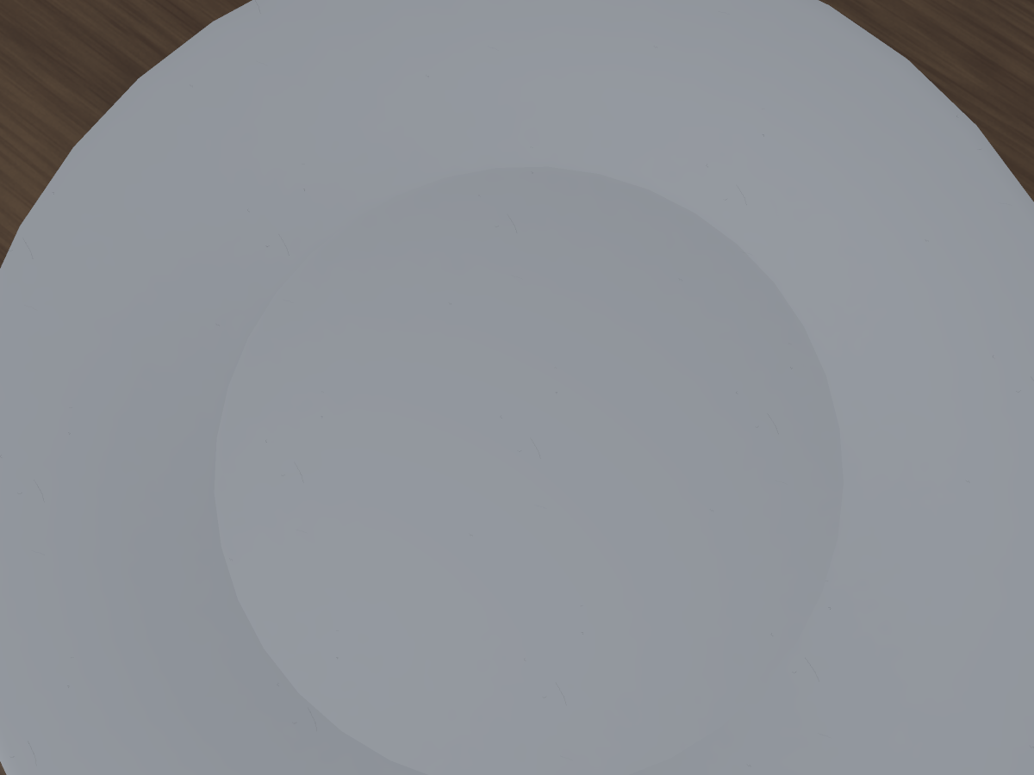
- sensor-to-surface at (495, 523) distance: 22.8cm
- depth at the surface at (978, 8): 25.3cm
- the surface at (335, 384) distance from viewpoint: 23.5cm
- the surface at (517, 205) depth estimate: 24.2cm
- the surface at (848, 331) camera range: 23.1cm
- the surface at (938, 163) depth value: 22.7cm
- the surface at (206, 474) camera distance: 23.1cm
